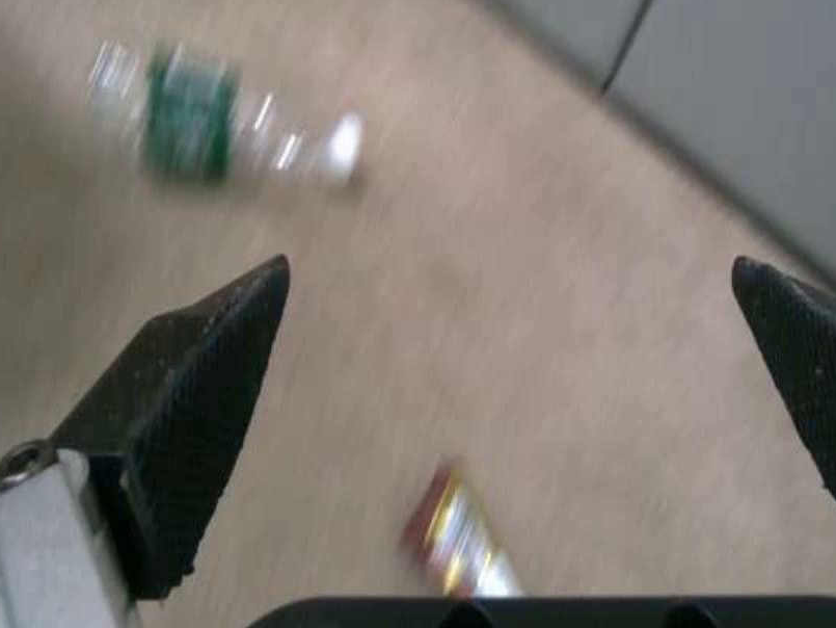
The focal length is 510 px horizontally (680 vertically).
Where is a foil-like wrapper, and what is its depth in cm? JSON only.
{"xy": [448, 533], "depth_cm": 29.5}
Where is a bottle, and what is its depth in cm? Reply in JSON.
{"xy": [178, 107], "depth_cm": 34.3}
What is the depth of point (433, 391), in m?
0.36
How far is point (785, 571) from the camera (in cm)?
39.0
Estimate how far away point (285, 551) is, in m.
0.27
